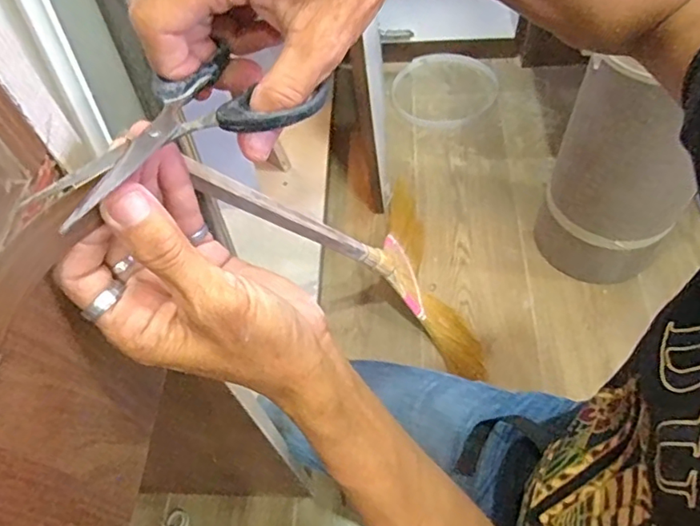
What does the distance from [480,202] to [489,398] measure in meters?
0.609

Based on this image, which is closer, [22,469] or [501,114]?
[22,469]

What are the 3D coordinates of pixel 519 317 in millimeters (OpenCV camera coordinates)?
(305, 99, 978)

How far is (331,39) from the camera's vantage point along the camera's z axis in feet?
0.770

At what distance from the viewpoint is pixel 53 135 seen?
219 mm

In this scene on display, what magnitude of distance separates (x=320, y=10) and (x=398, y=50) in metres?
1.226

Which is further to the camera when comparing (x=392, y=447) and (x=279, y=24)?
(x=392, y=447)

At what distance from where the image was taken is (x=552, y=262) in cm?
104.5

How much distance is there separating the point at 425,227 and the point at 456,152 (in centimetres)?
21.8

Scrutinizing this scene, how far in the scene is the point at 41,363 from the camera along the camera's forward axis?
224mm

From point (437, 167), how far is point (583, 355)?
50.1 centimetres

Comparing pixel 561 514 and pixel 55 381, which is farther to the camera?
pixel 561 514

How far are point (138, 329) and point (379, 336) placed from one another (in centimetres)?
77.2

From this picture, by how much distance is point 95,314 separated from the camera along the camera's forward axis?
0.764ft

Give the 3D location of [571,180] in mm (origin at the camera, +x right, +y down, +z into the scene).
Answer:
(347, -130, 850)

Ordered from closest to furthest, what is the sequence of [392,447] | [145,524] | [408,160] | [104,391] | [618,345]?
1. [104,391]
2. [392,447]
3. [145,524]
4. [618,345]
5. [408,160]

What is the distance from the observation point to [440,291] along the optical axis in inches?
39.87

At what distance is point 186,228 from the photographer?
0.858 ft

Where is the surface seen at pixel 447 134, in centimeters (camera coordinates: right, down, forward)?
(22.3, -29.4, 124.3)

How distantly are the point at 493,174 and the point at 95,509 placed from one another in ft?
3.480

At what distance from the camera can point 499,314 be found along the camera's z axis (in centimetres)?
98.3

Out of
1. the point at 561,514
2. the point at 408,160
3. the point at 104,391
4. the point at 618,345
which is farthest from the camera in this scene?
the point at 408,160

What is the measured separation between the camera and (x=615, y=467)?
0.383 m
